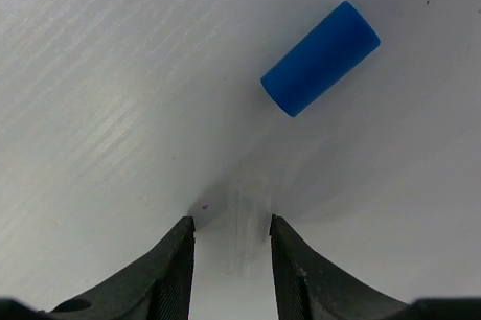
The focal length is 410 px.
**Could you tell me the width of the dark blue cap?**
roughly 14 mm

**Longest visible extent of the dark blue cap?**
Roughly 30 mm.

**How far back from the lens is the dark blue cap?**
106 mm or so.

